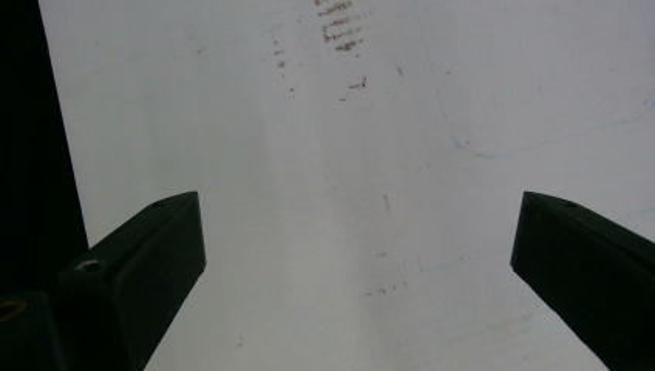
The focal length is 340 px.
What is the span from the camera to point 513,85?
26.6cm

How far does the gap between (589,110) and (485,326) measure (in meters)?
0.189

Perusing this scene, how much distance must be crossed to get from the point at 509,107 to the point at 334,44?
148 millimetres

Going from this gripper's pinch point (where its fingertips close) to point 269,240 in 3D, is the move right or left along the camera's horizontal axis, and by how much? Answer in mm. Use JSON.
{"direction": "left", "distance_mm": 54}

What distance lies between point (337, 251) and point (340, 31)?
0.176m

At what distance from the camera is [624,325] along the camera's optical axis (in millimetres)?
66

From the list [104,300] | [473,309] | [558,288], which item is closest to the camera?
[104,300]

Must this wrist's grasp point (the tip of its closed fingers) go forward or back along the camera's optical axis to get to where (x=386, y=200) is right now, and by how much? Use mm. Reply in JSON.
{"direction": "forward", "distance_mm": 150}

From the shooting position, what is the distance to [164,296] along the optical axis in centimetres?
7.5

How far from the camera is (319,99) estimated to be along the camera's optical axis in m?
0.269

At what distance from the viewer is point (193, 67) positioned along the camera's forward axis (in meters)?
0.272

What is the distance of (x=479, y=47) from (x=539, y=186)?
120 mm

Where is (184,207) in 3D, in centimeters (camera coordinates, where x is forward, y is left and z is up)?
(8.5, 3.6, -0.6)

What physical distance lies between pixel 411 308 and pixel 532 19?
0.250m

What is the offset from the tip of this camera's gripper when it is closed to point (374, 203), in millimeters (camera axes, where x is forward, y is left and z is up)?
(150, -28, -8)

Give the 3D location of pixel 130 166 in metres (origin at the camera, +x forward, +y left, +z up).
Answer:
(0.268, 0.158, 0.015)

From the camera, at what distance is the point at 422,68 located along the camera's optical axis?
10.58 inches

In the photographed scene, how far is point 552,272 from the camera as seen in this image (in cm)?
8.3

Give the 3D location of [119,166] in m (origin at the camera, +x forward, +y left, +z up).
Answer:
(0.268, 0.167, 0.015)

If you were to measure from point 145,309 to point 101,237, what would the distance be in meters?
0.244

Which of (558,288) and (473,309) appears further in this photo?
(473,309)

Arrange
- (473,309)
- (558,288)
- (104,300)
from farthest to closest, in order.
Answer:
(473,309)
(558,288)
(104,300)

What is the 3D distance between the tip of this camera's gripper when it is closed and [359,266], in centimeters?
15.9

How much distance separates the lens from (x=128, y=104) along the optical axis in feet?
0.890

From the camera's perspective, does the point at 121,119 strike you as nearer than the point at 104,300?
No

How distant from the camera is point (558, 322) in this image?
0.254 m

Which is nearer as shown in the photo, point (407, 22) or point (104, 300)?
point (104, 300)
